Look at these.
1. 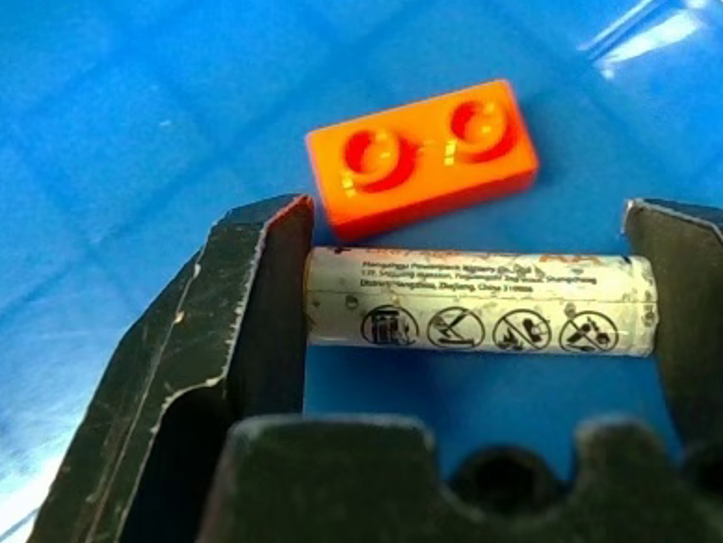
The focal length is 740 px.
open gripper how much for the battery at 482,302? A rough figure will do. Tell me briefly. Looks like 14 mm.
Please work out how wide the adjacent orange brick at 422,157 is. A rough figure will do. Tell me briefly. 17 mm
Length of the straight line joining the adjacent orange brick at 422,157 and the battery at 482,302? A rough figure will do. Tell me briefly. About 22 mm apart.
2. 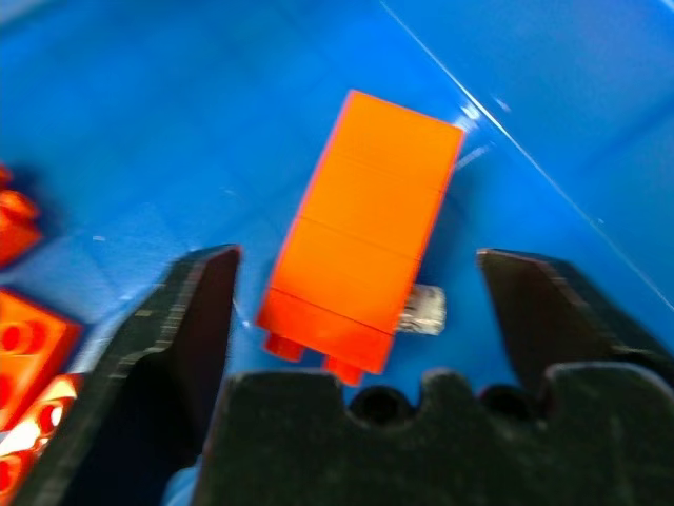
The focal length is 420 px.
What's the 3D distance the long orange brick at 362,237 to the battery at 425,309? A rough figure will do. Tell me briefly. Close to 29 mm.
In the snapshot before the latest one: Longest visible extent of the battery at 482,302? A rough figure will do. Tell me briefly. About 50 mm.
